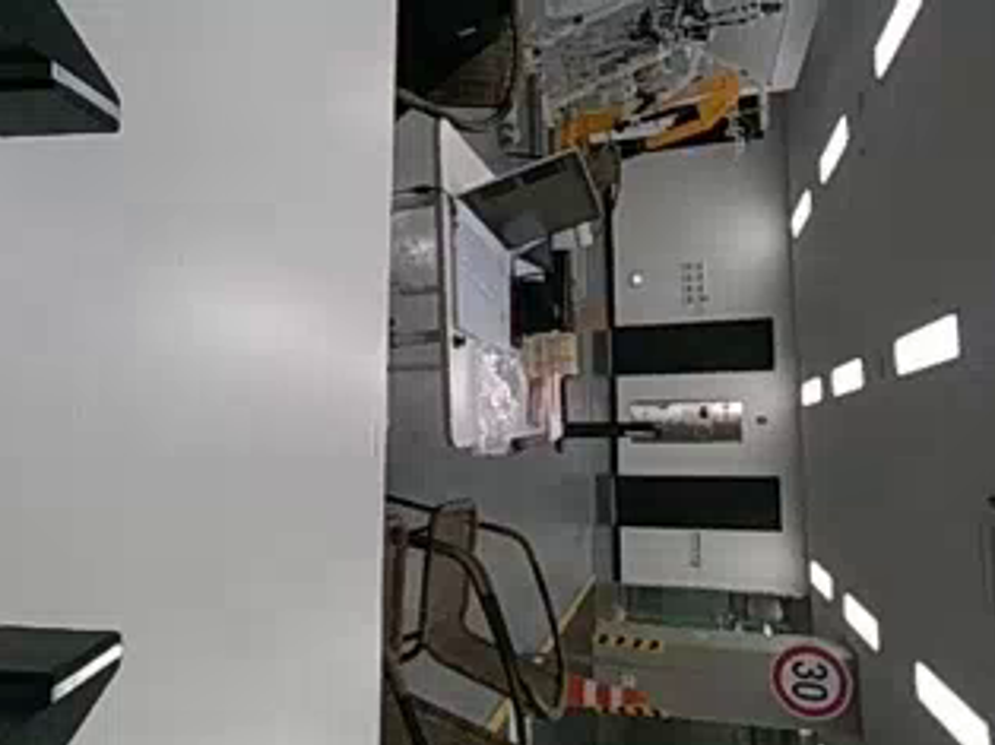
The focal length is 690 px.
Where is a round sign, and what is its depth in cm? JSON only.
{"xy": [812, 676], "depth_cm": 418.4}
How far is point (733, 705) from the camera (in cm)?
567.7
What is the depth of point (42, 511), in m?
0.318
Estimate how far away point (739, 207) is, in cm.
839.5
